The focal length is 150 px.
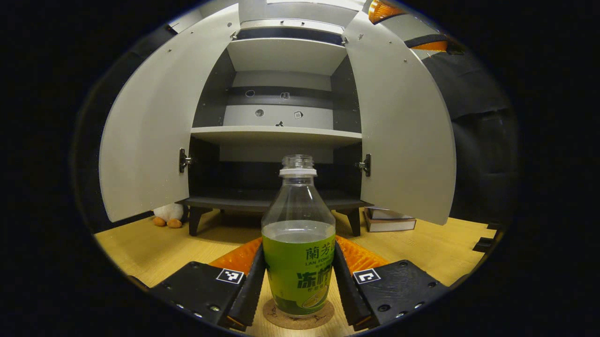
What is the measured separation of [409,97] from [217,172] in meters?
0.64

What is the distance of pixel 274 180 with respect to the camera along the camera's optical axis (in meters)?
0.57

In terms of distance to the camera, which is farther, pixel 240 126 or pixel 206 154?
pixel 206 154

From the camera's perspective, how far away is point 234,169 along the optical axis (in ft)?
1.79

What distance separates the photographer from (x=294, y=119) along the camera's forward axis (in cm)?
58.8

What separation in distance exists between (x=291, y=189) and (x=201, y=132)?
311 mm

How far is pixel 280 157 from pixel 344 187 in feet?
0.88

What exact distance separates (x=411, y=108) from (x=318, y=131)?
21.5 centimetres

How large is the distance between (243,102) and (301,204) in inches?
24.43

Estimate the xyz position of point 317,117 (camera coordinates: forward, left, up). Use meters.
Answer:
(0.601, -0.075, 0.257)

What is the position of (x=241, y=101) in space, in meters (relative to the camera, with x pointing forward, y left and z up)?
(0.547, 0.249, 0.336)

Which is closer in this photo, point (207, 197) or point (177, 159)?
point (177, 159)

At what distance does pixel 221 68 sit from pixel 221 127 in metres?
0.34

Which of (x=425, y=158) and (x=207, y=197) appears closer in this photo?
(x=425, y=158)

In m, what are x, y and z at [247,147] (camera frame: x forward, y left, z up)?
(0.534, 0.197, 0.100)

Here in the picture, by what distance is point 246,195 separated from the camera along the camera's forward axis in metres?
0.42

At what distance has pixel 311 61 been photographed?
47.7 centimetres

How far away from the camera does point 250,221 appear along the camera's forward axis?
473mm

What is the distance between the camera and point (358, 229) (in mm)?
374

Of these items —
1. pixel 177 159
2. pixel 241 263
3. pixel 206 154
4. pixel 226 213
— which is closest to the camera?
pixel 241 263

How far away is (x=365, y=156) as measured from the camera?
13.37 inches

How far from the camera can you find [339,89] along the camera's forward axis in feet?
1.66

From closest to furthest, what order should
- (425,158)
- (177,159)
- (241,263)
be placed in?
(241,263)
(425,158)
(177,159)
